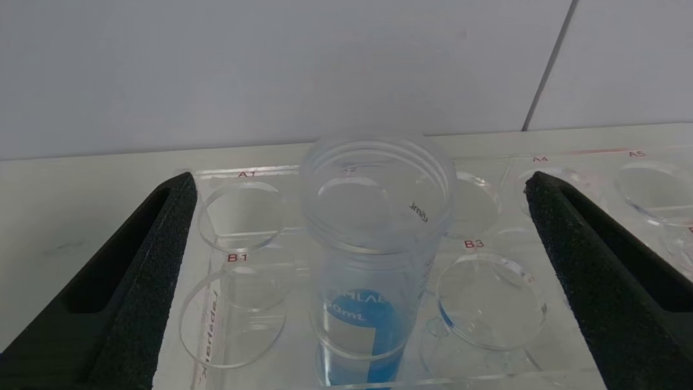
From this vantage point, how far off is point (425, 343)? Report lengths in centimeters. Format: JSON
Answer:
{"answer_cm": 18.4}
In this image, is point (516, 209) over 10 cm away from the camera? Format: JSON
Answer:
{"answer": true}
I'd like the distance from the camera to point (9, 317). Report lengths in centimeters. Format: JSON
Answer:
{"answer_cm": 19.9}
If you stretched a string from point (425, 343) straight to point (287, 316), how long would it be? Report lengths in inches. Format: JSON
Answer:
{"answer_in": 2.5}
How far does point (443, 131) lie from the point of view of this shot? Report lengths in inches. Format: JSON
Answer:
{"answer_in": 11.1}
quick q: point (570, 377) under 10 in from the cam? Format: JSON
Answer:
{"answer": true}
